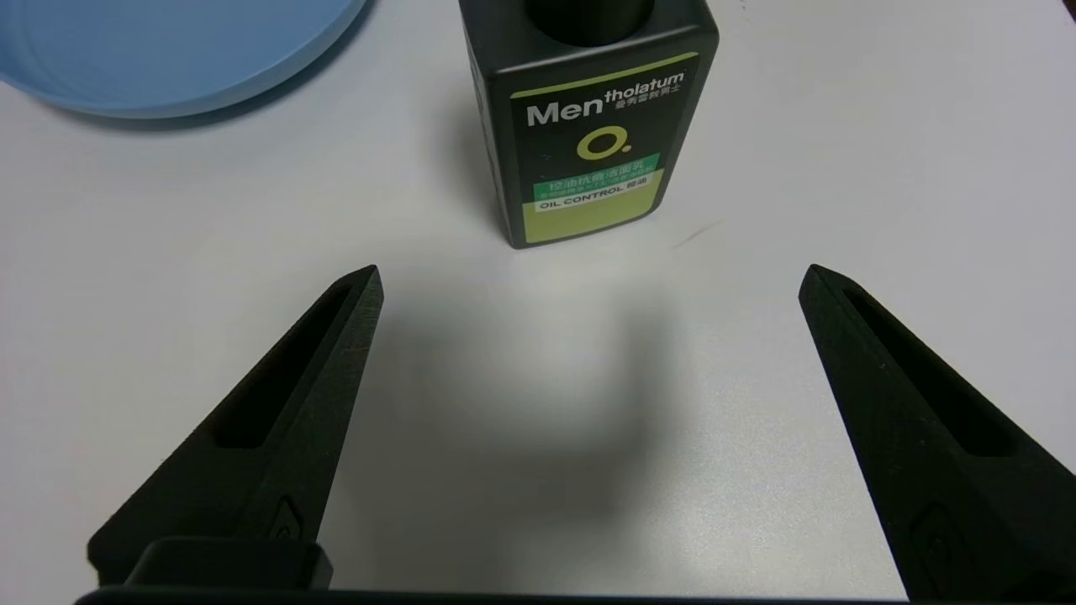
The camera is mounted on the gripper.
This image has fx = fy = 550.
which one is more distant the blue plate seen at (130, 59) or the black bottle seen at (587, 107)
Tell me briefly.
the blue plate
